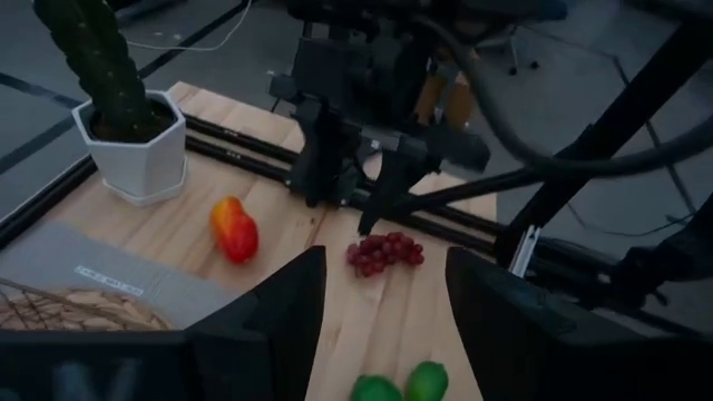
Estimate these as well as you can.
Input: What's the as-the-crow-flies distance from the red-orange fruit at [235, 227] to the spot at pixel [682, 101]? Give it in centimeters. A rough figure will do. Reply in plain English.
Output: The vector from the red-orange fruit at [235, 227] to the spot at pixel [682, 101] has a length of 530 cm.
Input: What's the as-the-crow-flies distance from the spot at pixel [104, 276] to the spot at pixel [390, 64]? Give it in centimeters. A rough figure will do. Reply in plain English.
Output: The vector from the spot at pixel [104, 276] to the spot at pixel [390, 64] has a length of 50 cm.
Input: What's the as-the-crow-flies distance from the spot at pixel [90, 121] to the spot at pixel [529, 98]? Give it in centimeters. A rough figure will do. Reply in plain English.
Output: The vector from the spot at pixel [90, 121] to the spot at pixel [529, 98] has a length of 333 cm.
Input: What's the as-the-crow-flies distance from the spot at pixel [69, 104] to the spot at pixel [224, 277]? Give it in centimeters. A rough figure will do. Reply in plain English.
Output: The vector from the spot at pixel [69, 104] to the spot at pixel [224, 277] has a length of 195 cm.
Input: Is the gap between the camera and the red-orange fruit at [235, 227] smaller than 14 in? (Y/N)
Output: N
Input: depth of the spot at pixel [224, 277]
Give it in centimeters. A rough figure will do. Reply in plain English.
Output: In this image, the depth of the spot at pixel [224, 277] is roughly 54 cm.
